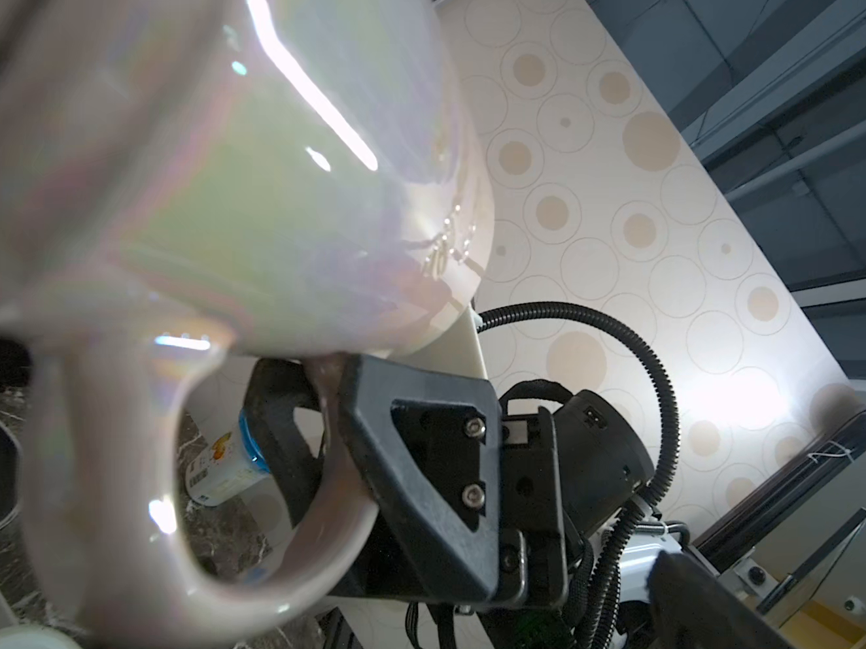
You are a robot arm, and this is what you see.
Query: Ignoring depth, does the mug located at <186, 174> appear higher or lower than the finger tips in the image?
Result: higher
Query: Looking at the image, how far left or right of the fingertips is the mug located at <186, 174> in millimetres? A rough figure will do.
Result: left by 26
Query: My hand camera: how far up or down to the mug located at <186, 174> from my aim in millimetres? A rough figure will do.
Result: up by 81
